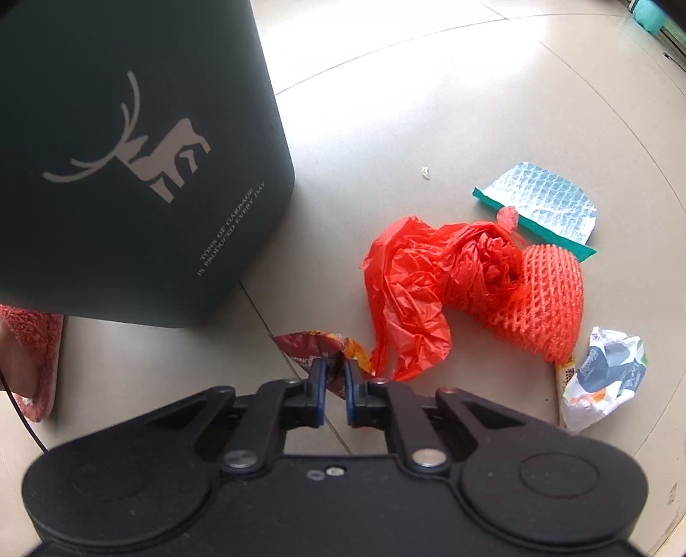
the pale tiled floor at (428, 107)–the crumpled white wrapper at (608, 372) distance:
32.0 cm
the red plastic bag at (411, 291) camera distance:
22.4 cm
the pale tiled floor at (428, 107) camera distance:
30.1 cm
point (467, 390) / the red plastic bag at (411, 291) distance:
9.7 cm
distance from camera to the crumpled white wrapper at (608, 372):
19.5 cm
the dark green bin at (128, 171) camera range:
10.7 cm
camera proximity point (473, 242) vs point (350, 112):
Point (473, 242)
camera range to point (396, 345):
21.2 cm
